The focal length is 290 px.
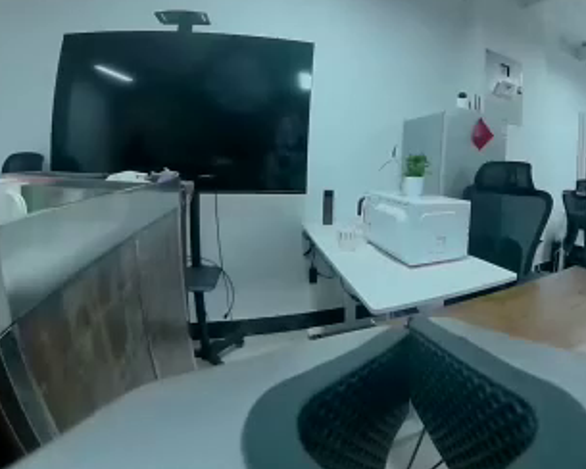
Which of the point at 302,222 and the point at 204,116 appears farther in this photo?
the point at 302,222

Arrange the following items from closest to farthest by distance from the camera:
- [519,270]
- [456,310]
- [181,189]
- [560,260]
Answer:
[456,310]
[181,189]
[519,270]
[560,260]

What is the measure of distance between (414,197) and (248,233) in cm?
110.6

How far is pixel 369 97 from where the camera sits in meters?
1.82

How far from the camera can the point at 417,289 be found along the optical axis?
0.87 metres

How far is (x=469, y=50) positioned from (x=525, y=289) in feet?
6.60

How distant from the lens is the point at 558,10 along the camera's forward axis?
150.7 cm

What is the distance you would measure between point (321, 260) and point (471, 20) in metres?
2.28

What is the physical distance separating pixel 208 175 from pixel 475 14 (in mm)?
2323

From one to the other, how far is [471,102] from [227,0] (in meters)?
1.90

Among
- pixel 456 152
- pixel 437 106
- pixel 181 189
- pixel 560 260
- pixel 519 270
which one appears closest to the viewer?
pixel 181 189

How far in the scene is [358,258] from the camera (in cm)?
121.4

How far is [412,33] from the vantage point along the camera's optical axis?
67.96 inches

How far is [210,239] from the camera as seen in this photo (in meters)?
1.90

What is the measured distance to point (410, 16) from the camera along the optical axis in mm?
1688

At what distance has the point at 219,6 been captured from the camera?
1562 mm

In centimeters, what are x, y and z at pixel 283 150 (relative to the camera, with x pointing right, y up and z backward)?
(-5.4, 36.8, -130.0)

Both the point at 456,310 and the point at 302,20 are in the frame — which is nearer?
the point at 456,310

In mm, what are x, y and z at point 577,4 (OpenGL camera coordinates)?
(2525, 2200, -1290)

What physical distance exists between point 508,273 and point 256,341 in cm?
161.4

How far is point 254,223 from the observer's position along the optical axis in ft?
6.28

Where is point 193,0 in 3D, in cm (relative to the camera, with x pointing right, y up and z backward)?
(-73.4, 136.5, -153.2)

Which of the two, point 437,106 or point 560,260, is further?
point 560,260
